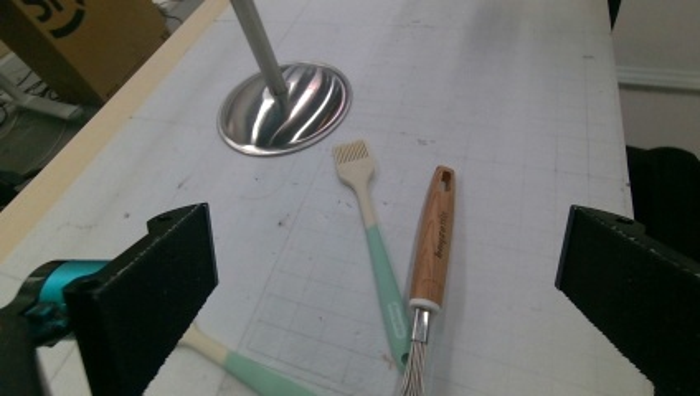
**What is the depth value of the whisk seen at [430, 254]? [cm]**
24.0 cm

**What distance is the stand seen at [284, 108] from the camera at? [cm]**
37.3 cm

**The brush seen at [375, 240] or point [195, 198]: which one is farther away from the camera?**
point [195, 198]

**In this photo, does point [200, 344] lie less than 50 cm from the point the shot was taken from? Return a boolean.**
true

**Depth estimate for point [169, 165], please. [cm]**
36.2 cm

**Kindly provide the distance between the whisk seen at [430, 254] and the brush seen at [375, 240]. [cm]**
4.8 cm

